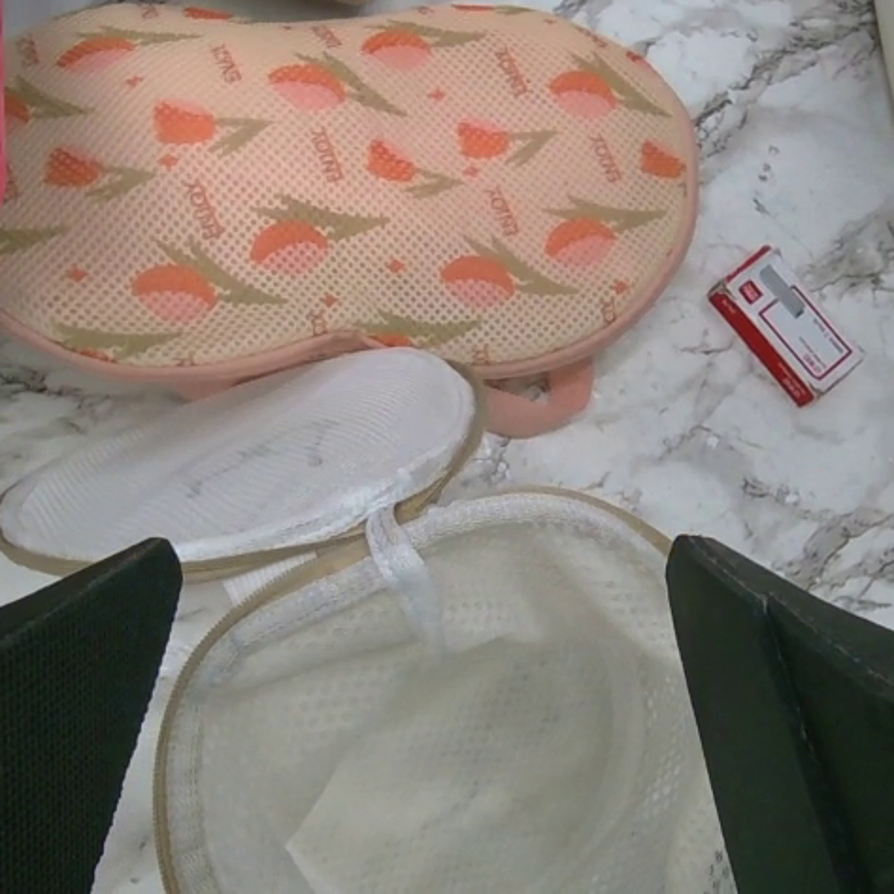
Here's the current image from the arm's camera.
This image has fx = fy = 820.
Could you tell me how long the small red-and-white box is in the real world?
~70 mm
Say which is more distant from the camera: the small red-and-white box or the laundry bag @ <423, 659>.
the small red-and-white box
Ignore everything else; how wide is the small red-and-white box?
~38 mm
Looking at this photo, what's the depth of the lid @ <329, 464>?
~241 mm
